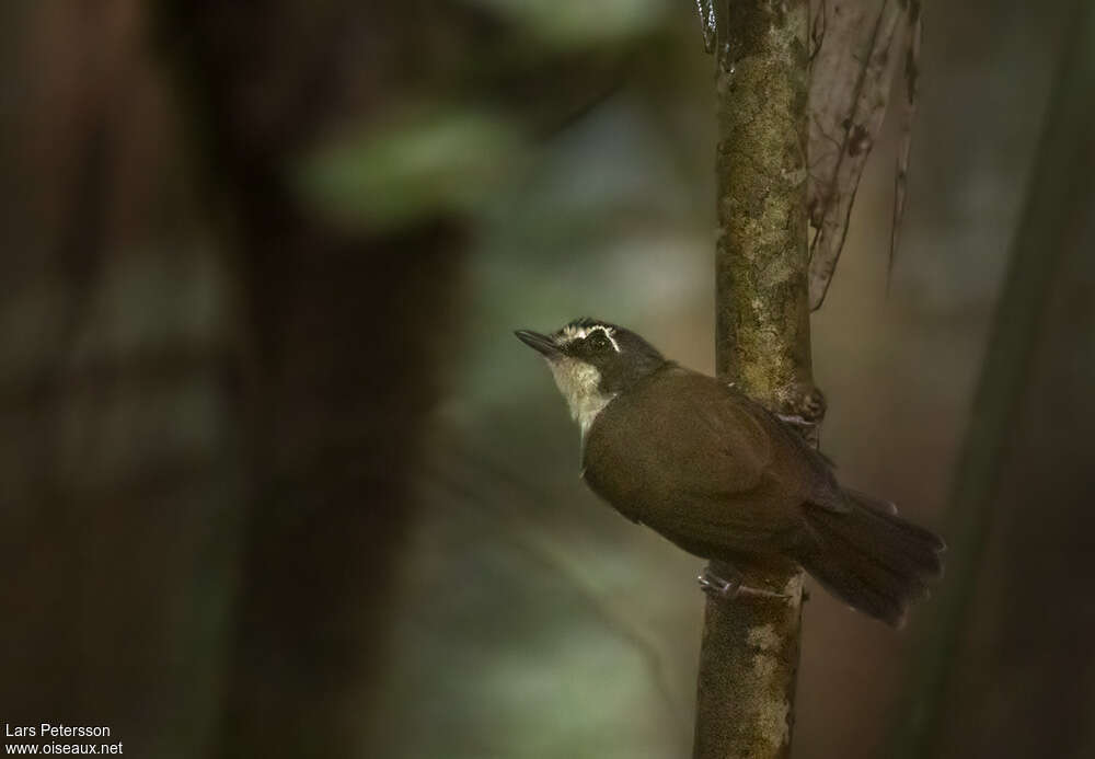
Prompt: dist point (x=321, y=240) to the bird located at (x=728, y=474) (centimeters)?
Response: 18.0

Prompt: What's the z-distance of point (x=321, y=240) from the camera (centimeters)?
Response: 61.7

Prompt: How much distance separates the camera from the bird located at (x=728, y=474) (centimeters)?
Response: 53.2

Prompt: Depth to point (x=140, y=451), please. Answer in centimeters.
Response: 59.7

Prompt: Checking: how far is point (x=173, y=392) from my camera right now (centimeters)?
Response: 60.2

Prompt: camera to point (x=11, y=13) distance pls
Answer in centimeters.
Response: 56.1

